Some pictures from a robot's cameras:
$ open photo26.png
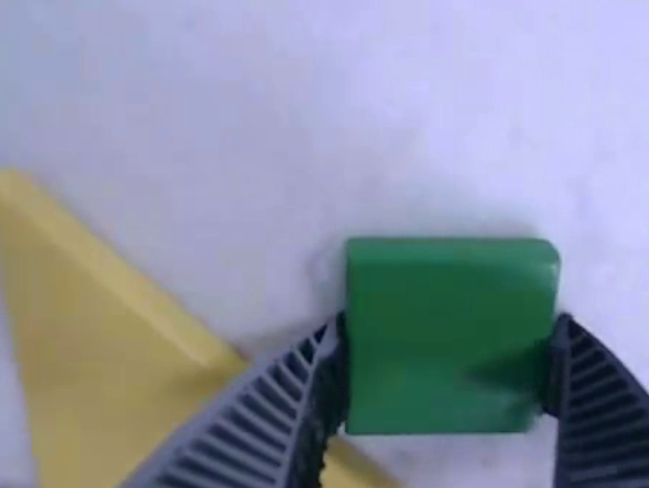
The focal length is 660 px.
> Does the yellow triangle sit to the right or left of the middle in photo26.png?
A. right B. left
B.
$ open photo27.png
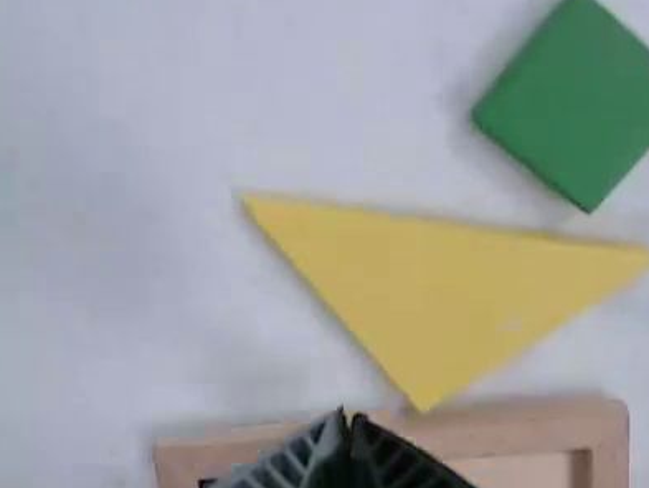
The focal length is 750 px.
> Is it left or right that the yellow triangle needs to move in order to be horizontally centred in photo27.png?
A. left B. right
A.
